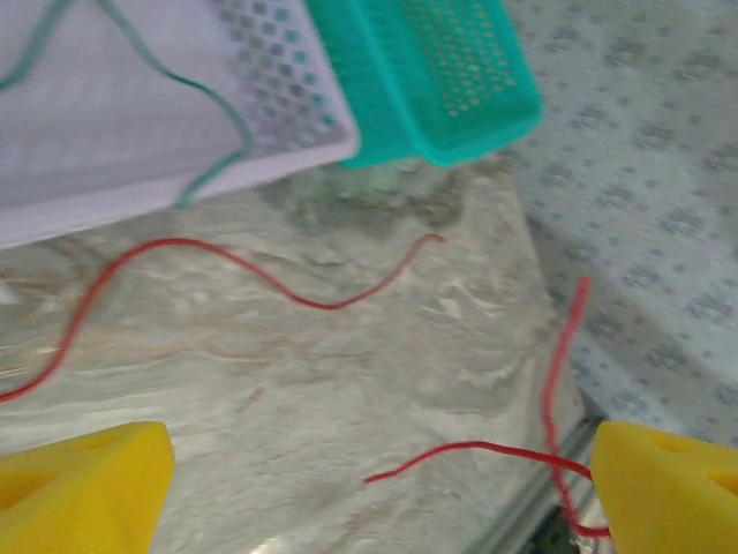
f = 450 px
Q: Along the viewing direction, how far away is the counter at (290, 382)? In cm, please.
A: Estimated at 31.1 centimetres.
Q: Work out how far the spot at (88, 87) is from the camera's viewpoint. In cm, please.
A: Its depth is about 26.0 centimetres.
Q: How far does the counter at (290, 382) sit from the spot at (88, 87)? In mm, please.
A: 218 millimetres
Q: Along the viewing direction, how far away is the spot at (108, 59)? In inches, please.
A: About 10.7 inches.
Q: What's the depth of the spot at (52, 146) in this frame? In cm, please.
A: Close to 24.0 centimetres.
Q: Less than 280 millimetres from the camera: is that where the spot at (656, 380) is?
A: No
